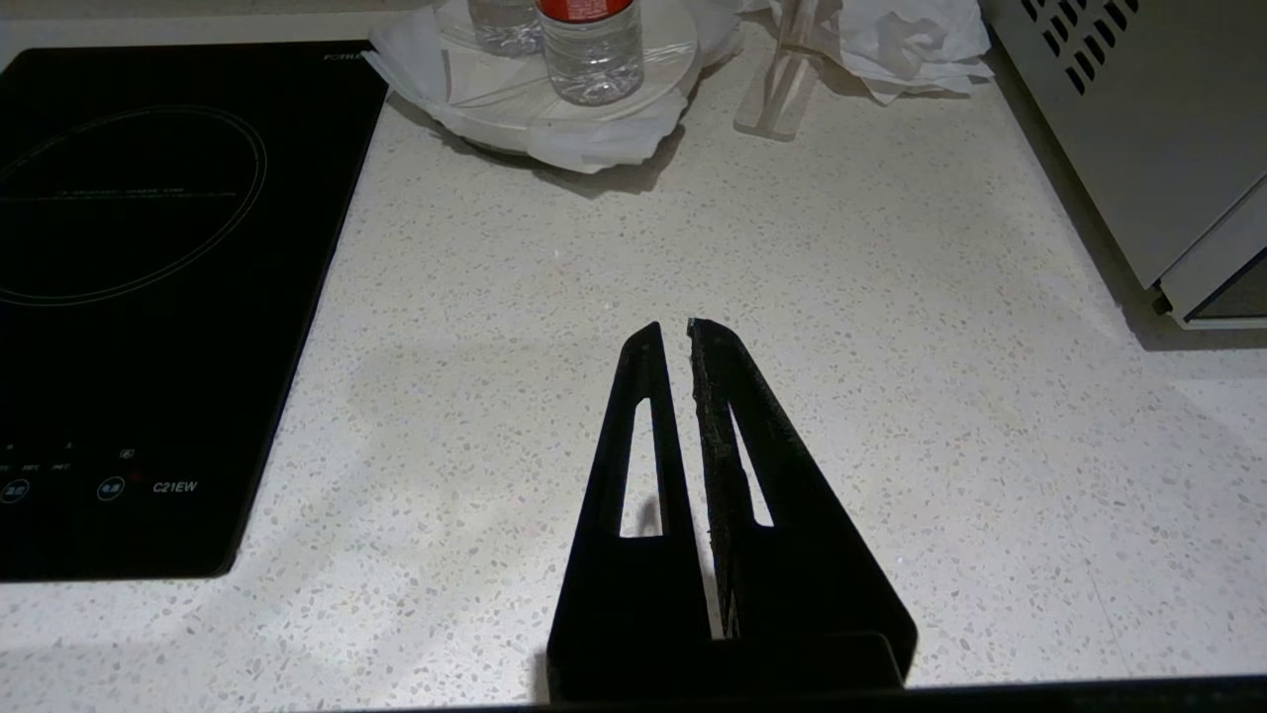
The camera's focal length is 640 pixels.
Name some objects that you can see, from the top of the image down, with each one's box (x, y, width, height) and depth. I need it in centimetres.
- clear plastic bottle: [537, 0, 106, 106]; 39.0 cm
- crumpled white tissue: [802, 0, 191, 104]; 44.9 cm
- crumpled white tissue: [365, 0, 375, 173]; 44.3 cm
- white plate: [438, 0, 262, 132]; 42.7 cm
- silver toaster oven: [983, 0, 284, 329]; 32.5 cm
- black induction cooktop: [0, 43, 386, 537]; 40.9 cm

